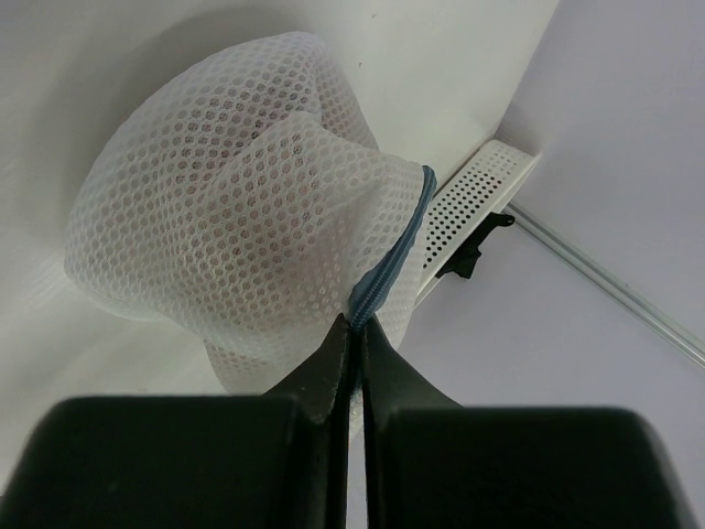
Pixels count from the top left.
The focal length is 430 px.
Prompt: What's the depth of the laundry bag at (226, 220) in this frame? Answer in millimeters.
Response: Estimated at 164 mm.

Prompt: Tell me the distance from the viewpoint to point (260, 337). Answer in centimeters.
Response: Depth: 17.1 cm.

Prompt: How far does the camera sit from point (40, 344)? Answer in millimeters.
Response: I'd say 204 mm.

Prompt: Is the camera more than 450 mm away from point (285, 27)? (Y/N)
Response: N

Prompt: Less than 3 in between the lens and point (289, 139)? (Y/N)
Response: N

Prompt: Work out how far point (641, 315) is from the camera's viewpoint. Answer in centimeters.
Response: Point (641, 315) sits about 85.7 cm away.

